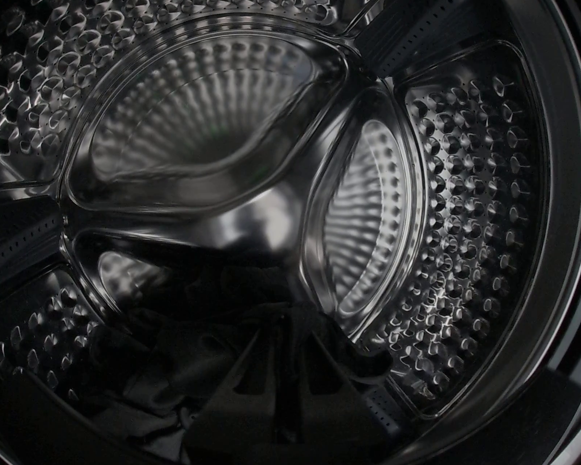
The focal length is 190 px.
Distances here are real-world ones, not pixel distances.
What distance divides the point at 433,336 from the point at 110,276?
42.9 centimetres

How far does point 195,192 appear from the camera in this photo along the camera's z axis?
170mm

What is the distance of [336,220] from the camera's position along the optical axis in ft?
0.764

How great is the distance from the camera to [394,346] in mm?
248

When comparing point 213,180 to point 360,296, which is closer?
point 213,180

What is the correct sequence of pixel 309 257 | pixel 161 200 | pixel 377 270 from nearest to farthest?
pixel 161 200
pixel 309 257
pixel 377 270

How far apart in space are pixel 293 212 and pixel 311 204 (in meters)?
0.022

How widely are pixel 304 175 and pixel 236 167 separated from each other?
0.228 feet

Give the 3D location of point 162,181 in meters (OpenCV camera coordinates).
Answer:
(-0.131, -0.052, 0.165)

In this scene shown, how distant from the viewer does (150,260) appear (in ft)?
0.593

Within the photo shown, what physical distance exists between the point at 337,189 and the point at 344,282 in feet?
0.438

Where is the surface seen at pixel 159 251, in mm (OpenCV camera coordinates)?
(-143, 22, 178)

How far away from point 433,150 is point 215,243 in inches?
11.42

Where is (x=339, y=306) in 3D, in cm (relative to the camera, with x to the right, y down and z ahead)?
(7.5, 11.3, 27.4)

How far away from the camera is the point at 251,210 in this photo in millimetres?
179

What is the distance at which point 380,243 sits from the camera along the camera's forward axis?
0.272 m

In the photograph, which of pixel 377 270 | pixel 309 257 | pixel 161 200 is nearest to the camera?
pixel 161 200

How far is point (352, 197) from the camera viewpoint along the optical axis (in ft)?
0.776

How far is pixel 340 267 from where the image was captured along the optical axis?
25.7 centimetres

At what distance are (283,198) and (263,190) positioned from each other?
2.2 centimetres

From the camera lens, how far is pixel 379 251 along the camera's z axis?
0.276 m
